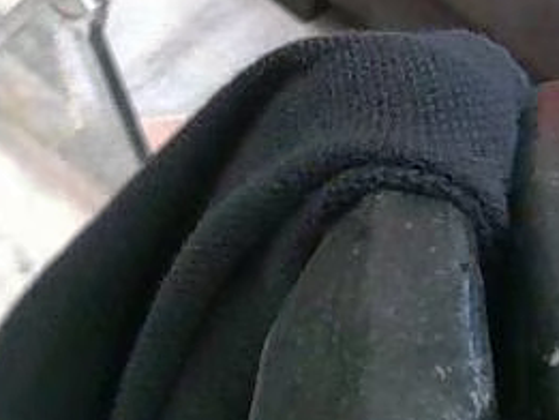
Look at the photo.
Operator: Quick sanity check: pixel 213,221 more than 2 inches out from the camera? Reply YES or NO.
Robot: YES
Operator: Who's farther from the camera here, pixel 97,176 or pixel 393,61? Reply in plain English.
Robot: Checking pixel 97,176 against pixel 393,61, the farther from the camera turns out to be pixel 97,176.
Operator: Tell me if pixel 467,217 is nearer to the camera than 6 inches. Reply YES or NO.
Robot: YES
